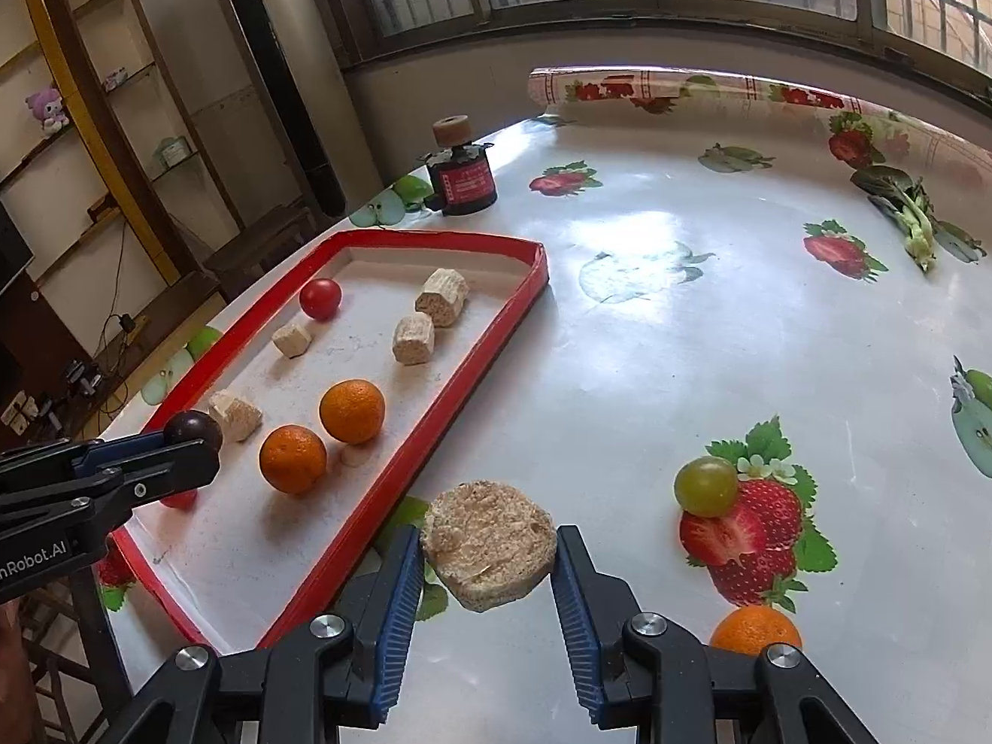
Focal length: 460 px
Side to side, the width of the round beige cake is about 3.2 cm.
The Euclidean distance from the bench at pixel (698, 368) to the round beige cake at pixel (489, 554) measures 17.7 cm.
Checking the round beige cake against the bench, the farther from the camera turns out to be the bench.
